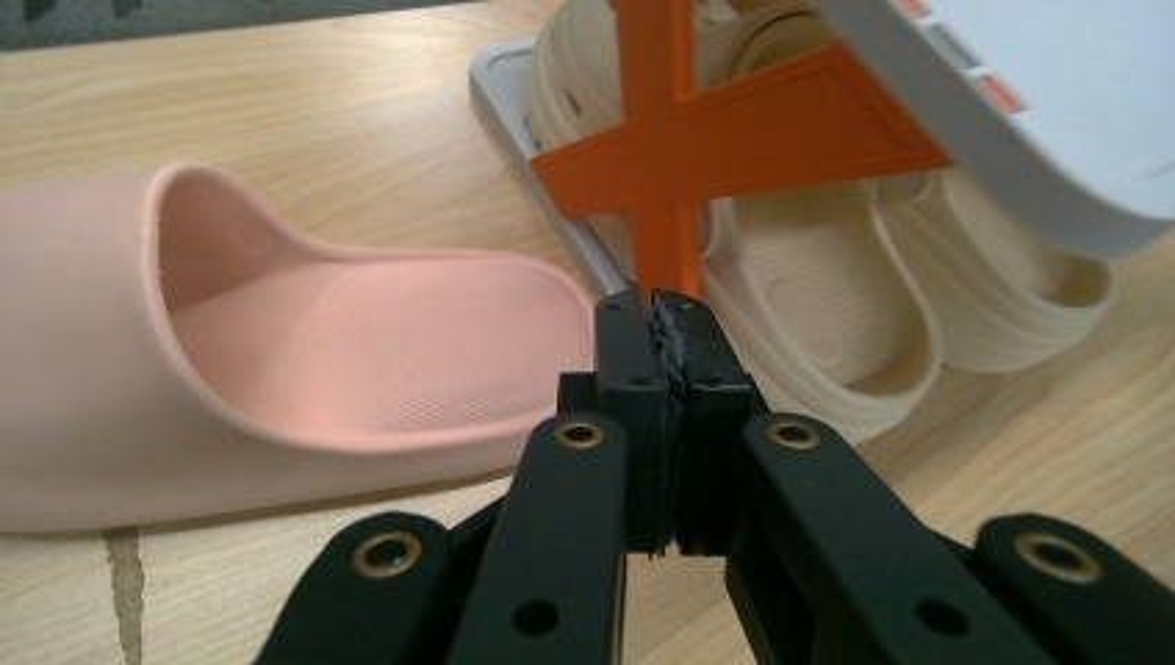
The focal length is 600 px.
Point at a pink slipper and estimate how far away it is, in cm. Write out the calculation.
Pixel: (250, 367)
Opposite edges: (276, 217), (303, 501)
Size in the image = sqrt((303 - 276)^2 + (501 - 217)^2) = 285 px
True size: about 9.7 cm
Distance from the camera = focal length * true size / size in the image = 600 * 9.7 / 285 = 20.4 cm
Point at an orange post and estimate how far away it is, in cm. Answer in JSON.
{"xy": [802, 126], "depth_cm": 14.9}
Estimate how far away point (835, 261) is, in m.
0.253
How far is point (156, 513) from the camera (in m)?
0.184
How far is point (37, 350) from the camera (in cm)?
15.1
